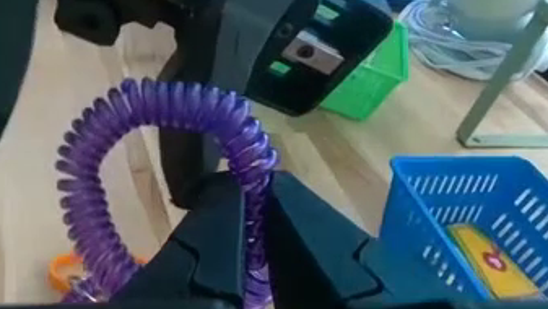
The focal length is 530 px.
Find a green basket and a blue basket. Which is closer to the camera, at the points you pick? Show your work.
Green basket: pixel (379, 75), depth ≈ 42.0 cm
Blue basket: pixel (490, 191), depth ≈ 35.8 cm
Compare the depths: 35.8 < 42.0
Closer: blue basket
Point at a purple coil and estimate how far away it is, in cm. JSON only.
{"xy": [194, 108], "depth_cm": 10.9}
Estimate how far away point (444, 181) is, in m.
0.341
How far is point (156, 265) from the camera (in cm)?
6.6
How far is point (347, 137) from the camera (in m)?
0.430
